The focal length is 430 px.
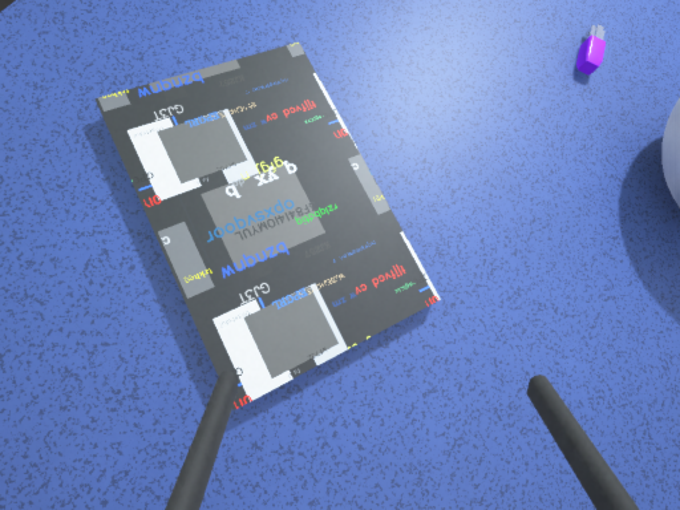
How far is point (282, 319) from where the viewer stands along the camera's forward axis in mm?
226

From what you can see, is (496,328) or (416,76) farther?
(416,76)

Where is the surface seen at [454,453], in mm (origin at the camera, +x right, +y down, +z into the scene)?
(64, 110, 237)

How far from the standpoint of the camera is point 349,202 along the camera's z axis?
25.2 centimetres

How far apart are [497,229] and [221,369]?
192mm

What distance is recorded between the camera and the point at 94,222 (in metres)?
0.23

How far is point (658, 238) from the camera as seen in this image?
12.09 inches

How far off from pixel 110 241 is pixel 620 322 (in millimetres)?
317

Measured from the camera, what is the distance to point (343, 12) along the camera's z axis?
1.002 feet

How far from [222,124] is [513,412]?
9.41 inches

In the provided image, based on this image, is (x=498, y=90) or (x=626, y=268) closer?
(x=626, y=268)

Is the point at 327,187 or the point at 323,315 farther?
the point at 327,187

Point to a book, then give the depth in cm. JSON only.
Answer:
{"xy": [266, 215], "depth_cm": 23.9}

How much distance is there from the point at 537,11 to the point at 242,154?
0.28 m

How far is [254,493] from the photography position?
0.21 meters

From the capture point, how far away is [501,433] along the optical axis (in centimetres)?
24.6

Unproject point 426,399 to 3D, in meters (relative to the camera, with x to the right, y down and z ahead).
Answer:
(0.049, 0.082, 0.243)

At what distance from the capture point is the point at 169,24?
0.28 meters

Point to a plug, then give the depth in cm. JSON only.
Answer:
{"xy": [591, 49], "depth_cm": 32.6}
